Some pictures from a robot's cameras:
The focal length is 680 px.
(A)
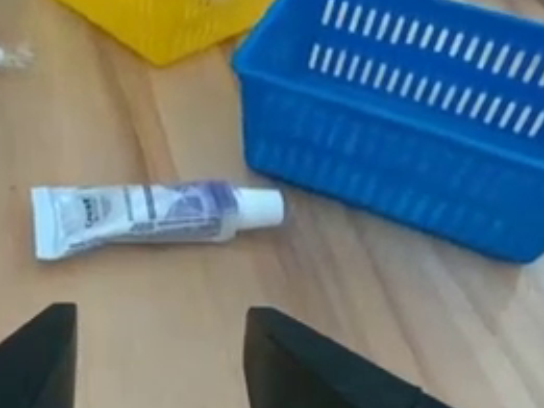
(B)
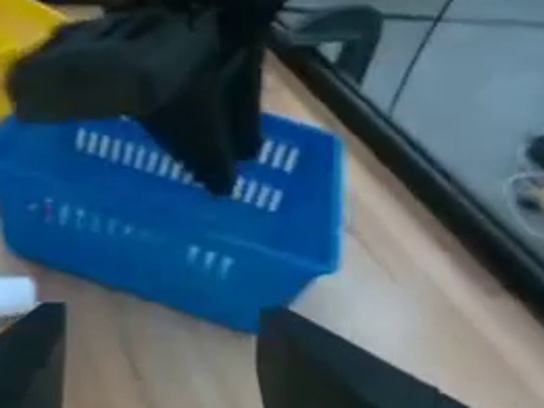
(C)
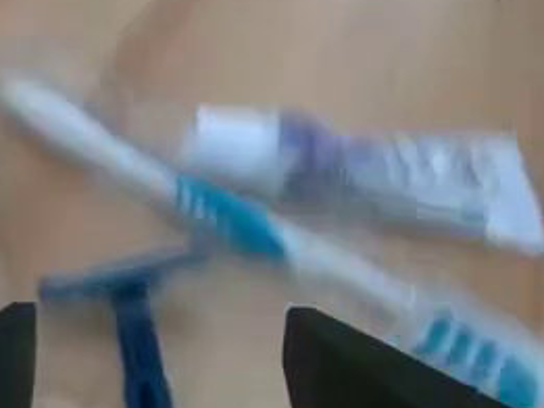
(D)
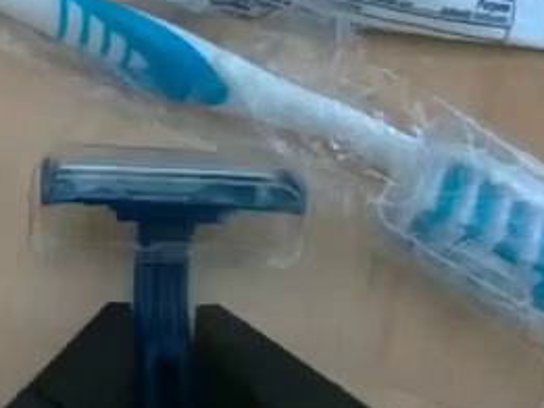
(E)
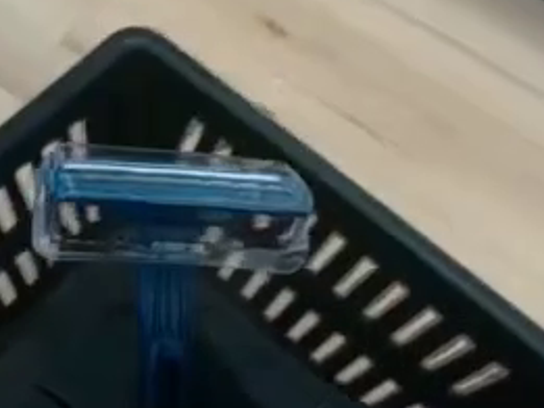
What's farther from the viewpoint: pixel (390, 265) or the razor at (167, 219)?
pixel (390, 265)
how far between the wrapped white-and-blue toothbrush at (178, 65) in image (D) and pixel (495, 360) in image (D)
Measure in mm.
73
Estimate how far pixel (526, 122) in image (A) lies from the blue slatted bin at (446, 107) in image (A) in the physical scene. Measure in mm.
36
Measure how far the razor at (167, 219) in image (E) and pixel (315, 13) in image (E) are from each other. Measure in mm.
130
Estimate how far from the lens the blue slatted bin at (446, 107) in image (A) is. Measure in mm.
371
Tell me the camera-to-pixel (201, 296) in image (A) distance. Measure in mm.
258
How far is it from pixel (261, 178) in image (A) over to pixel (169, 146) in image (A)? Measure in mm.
45
